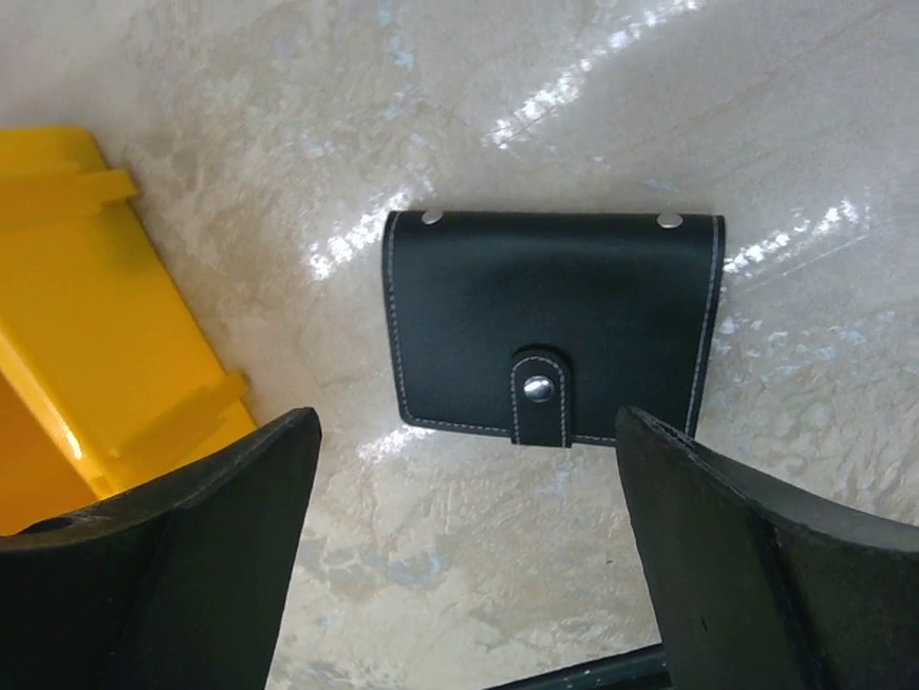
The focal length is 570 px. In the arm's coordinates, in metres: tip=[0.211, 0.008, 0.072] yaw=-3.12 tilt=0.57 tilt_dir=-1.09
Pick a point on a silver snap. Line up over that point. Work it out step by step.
Silver snap: pixel (537, 387)
Where the gripper would land: (502, 361)
Error right in the image: about 0.012 m
Error up in the image: about -0.006 m
Image right, in the arm's axes = (cos(yaw), sin(yaw)) = (cos(-3.12), sin(-3.12)) = (-1.000, -0.022)
Image up, in the arm's axes = (-sin(yaw), cos(yaw)) = (0.022, -1.000)
Move = error right * image right + error up * image up = 0.012 * (-1.000, -0.022) + (-0.006) * (0.022, -1.000) = (-0.012, 0.006) m
Goal = tip + move = (0.211, 0.008) + (-0.012, 0.006) = (0.199, 0.014) m
Distance to move = sqrt((-0.012)^2 + 0.006^2) = 0.013 m
Lined up to begin with (within 0.02 m)? 0.013 < 0.02, so yes
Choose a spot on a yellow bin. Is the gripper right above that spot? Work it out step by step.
Yellow bin: pixel (117, 391)
Where the gripper would land: (502, 361)
Error right in the image: about -0.122 m
Error up in the image: about -0.008 m
Image right, in the arm's axes = (cos(yaw), sin(yaw)) = (cos(-3.12), sin(-3.12)) = (-1.000, -0.022)
Image up, in the arm's axes = (-sin(yaw), cos(yaw)) = (0.022, -1.000)
Move = error right * image right + error up * image up = -0.122 * (-1.000, -0.022) + (-0.008) * (0.022, -1.000) = (0.122, 0.011) m
Goal = tip + move = (0.211, 0.008) + (0.122, 0.011) = (0.333, 0.019) m
Distance to move = sqrt(0.122^2 + 0.011^2) = 0.122 m
Lined up (within 0.02 m)? 0.122 >= 0.02, so no
